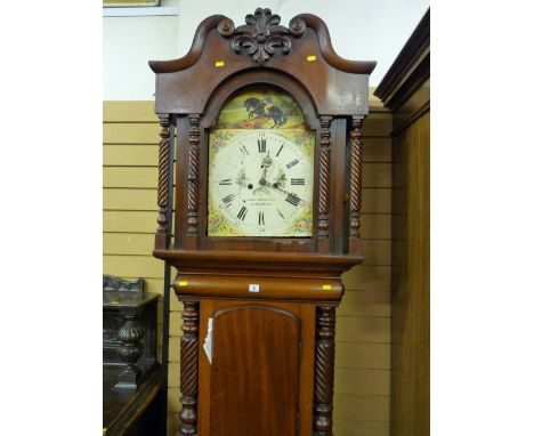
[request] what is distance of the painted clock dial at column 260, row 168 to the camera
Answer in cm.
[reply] It's roughly 165.3 centimeters from the lens.
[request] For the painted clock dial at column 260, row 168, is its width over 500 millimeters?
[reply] No
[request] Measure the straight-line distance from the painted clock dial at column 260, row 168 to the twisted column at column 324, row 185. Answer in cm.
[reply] Best guess: 22.4 centimeters.
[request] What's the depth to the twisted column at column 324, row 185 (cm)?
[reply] About 158.7 centimeters.
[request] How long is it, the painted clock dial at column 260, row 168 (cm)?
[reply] Around 49.5 centimeters long.
